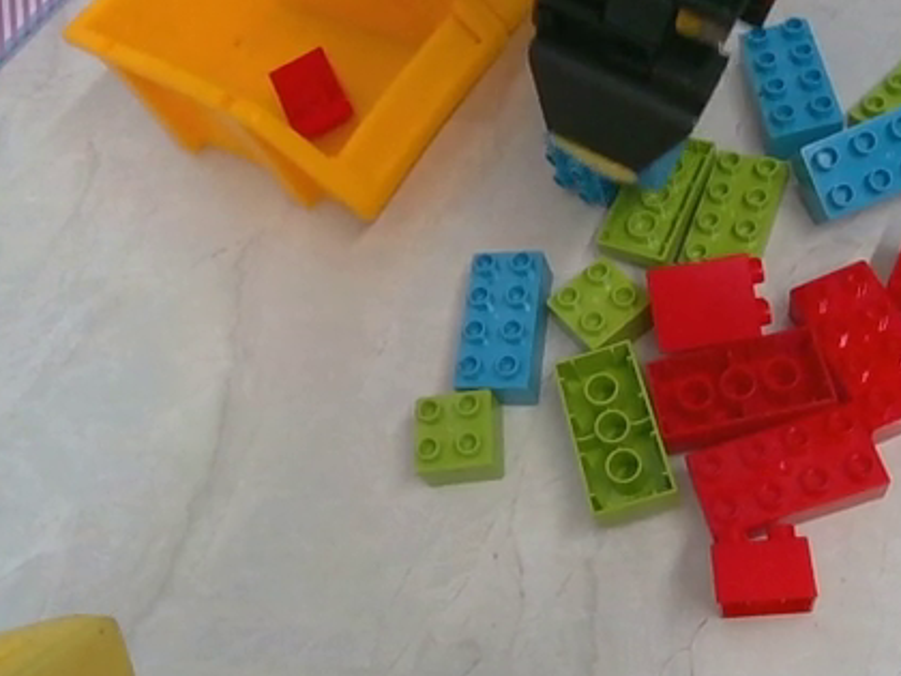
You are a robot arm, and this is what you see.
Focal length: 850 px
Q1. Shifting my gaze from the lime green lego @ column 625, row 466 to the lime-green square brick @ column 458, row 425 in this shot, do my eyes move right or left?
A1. Left.

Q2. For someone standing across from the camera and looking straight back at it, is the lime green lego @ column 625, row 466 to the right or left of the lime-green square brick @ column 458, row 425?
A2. Left.

